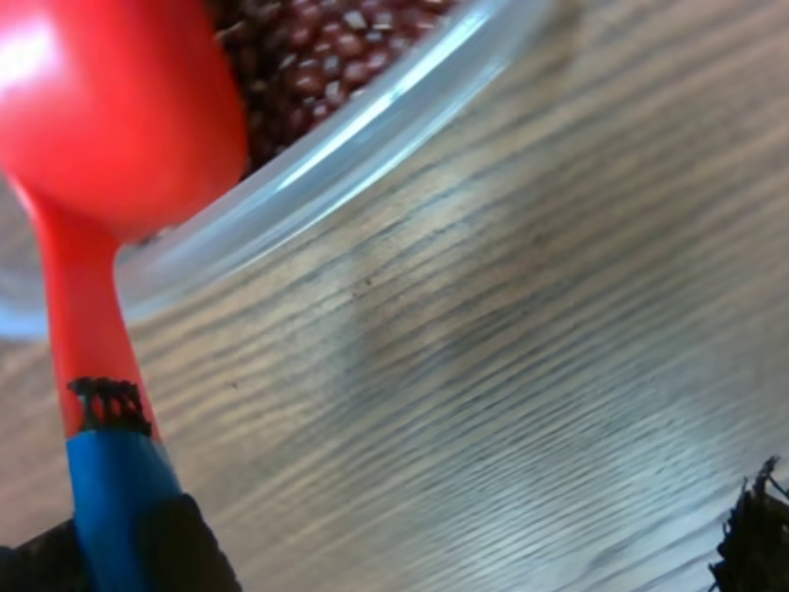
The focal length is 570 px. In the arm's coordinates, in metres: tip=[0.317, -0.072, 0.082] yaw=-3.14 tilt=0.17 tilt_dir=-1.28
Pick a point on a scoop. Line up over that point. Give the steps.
Scoop: pixel (84, 84)
Where the gripper would land: (472, 344)
Offset right in the picture: about -0.079 m
Offset up in the picture: about 0.073 m
Picture right, in the arm's axes = (cos(yaw), sin(yaw)) = (cos(-3.14), sin(-3.14)) = (-1.000, -0.002)
Picture up, in the arm's axes = (-sin(yaw), cos(yaw)) = (0.002, -1.000)
Move = offset right * picture right + offset up * picture up = -0.079 * (-1.000, -0.002) + 0.073 * (0.002, -1.000) = (0.079, -0.073) m
Goal = tip + move = (0.317, -0.072) + (0.079, -0.073) = (0.396, -0.145) m
Distance to move = sqrt(0.079^2 + (-0.073)^2) = 0.108 m
Lined up before moving (within 0.02 m)? 0.108 >= 0.02, so no
